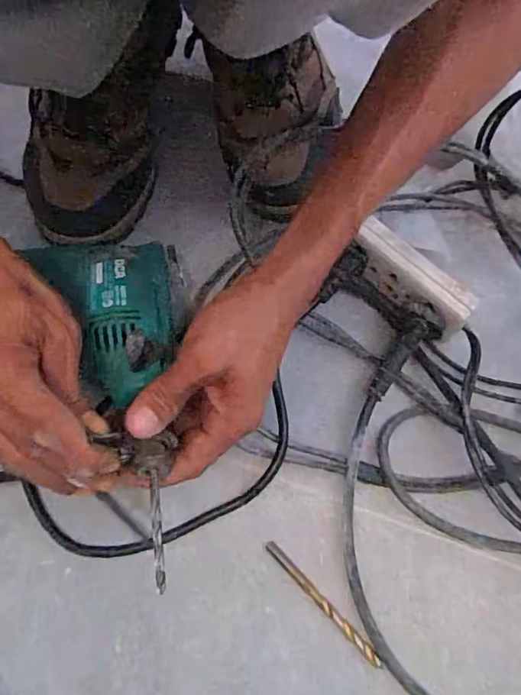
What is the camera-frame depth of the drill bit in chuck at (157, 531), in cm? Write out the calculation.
Edge pixels: (152, 470), (161, 594)
Physical span across the view ≈ 6.2 cm
Span in pixels = √((161 - 152)² + (594 - 470)²) = 124 px
Focal length ≈ 530 px
Distance from the camera = focal length × physical span / span in pixels = 530 × 6.2 / 124 = 26.5 cm
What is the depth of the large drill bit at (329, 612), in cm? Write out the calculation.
Edge pixels: (266, 543), (381, 665)
Physical span across the view ≈ 10.4 cm
Span in pixels = √((381 - 266)² + (665 - 543)²) = 168 px
Distance from the camera = focal length × physical span / span in pixels = 530 × 10.4 / 168 = 32.8 cm
